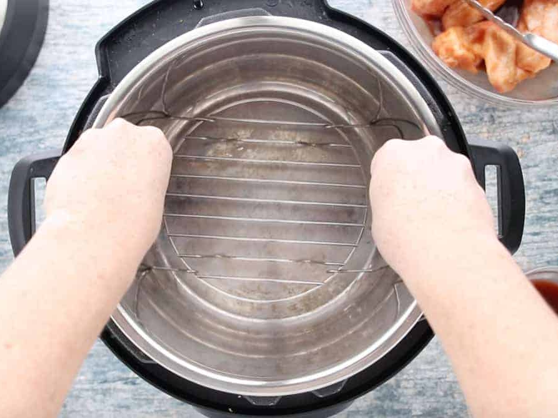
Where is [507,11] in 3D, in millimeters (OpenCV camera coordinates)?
(232, -200, 541)

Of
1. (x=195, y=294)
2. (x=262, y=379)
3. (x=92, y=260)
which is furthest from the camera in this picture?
(x=195, y=294)

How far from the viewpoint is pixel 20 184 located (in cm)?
47

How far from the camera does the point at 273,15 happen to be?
469 mm

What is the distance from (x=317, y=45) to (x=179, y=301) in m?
0.29

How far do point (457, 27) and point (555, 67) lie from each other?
11 centimetres

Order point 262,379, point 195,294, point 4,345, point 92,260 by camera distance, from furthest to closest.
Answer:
point 195,294, point 262,379, point 92,260, point 4,345

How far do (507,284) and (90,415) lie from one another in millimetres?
508

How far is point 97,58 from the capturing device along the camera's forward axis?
49 cm

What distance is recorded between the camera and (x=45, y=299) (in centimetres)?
29

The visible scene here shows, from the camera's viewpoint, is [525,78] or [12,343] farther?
[525,78]

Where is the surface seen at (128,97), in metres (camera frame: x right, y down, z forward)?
(-0.12, -0.09, 0.44)

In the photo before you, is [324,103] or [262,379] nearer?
[262,379]

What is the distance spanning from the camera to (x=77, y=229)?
332 mm

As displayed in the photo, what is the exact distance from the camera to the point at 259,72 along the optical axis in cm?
55

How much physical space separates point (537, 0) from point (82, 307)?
0.48 metres

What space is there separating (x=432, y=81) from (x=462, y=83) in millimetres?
78

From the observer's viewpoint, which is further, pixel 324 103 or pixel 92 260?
pixel 324 103

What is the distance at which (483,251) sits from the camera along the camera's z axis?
12.4 inches

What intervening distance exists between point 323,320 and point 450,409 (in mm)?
192

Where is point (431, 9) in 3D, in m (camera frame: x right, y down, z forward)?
(0.15, -0.20, 0.53)

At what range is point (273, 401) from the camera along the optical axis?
47 centimetres

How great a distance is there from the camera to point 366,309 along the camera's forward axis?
1.73 ft
